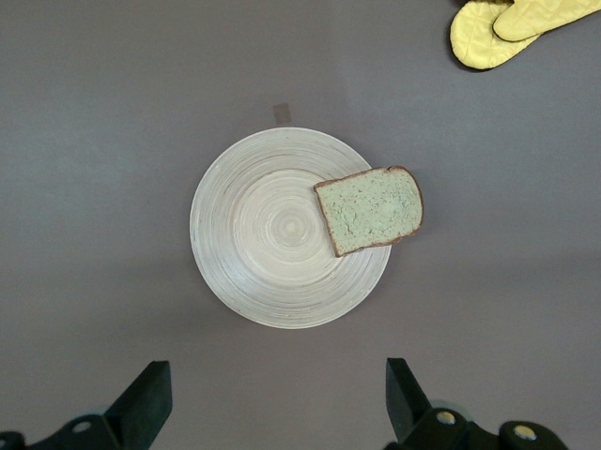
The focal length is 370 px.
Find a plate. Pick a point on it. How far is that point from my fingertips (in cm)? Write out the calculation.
Where the fingertips would meet: at (280, 366), depth ≈ 16.4 cm
Plate: at (261, 246), depth ≈ 57.3 cm
Forward = object depth - fingertip depth = 57.3 - 16.4 = 40.9 cm
Right of the fingertips ≈ -5.5 cm
Down from the fingertips ≈ -3.6 cm
Total distance = sqrt(forward^2 + right^2 + down^2) = sqrt(40.9^2 + (-5.5)^2 + (-3.6)^2) = 41.4 cm
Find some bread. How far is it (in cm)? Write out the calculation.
Position in the image: (372, 208)
Edge pixels: (325, 220), (421, 196)
Span in the image = sqrt((421 - 325)^2 + (220 - 196)^2) = 99 px
Real span ≈ 14.0 cm
Distance from the camera = focal length * real span / span in the image = 370 * 14.0 / 99 = 52.3 cm
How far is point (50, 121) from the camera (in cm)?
55.6
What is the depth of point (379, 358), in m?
0.602
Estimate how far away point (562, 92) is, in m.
0.542
